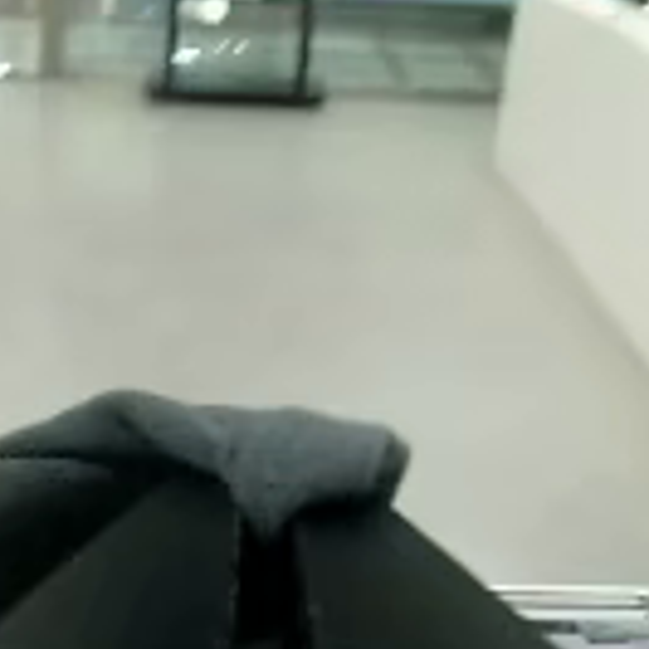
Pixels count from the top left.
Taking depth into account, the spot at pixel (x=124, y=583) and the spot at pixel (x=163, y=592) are 0.4 cm apart.
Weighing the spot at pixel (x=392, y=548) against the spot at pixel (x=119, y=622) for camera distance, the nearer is the spot at pixel (x=119, y=622).
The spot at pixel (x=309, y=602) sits 11.2 cm from the camera.
